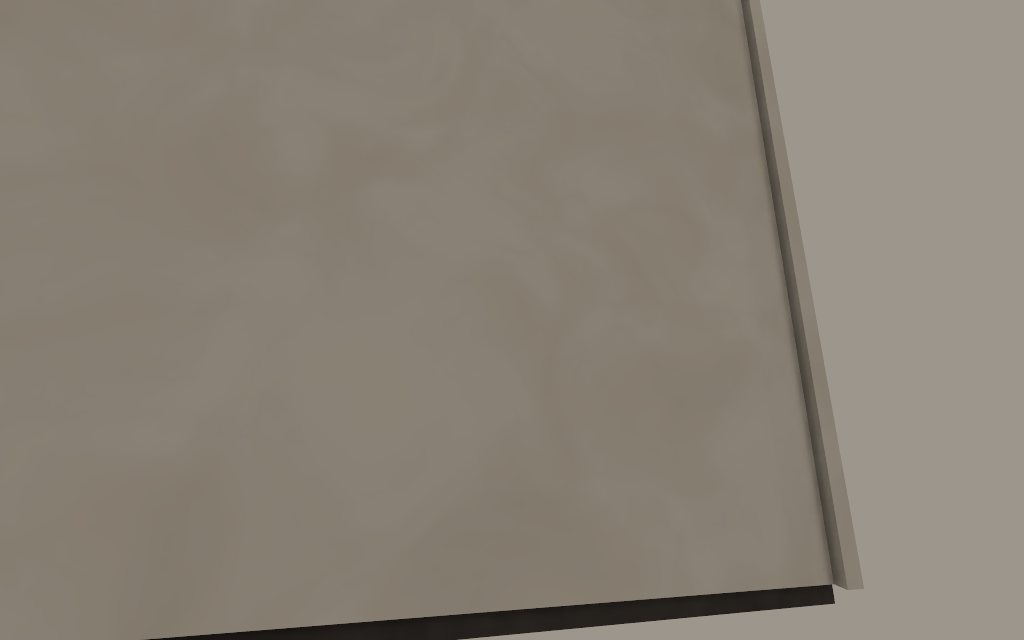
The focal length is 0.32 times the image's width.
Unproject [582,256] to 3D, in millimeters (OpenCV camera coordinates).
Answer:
(179, -161, 910)

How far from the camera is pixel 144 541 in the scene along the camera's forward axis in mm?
584

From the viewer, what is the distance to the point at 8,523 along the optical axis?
0.551m

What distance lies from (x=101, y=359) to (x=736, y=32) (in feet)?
6.523

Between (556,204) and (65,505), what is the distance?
1079 mm

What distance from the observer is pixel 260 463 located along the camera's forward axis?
2.119ft

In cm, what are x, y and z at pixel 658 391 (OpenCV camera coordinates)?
(35.6, 17.4, 87.1)

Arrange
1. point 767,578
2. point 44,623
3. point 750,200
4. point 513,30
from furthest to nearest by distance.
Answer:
1. point 750,200
2. point 513,30
3. point 767,578
4. point 44,623

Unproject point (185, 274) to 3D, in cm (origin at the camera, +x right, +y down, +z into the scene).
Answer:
(-62.6, -8.7, 68.8)

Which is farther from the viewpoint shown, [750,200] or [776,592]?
[750,200]

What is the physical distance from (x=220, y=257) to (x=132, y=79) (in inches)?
17.25

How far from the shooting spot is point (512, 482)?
74.1 centimetres

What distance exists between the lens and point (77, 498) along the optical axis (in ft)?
1.892

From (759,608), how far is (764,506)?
8.68 inches

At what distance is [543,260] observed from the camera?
2.890 feet

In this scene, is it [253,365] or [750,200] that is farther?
[750,200]

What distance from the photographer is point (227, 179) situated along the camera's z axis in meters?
0.748

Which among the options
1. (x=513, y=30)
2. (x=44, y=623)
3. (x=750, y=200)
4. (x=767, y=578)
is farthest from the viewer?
(x=750, y=200)

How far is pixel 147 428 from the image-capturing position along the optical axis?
2.031ft

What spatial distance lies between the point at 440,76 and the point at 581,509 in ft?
3.623

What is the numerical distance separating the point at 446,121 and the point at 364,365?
0.636 meters

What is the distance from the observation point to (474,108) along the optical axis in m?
0.938

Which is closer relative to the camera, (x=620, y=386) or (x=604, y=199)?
(x=620, y=386)
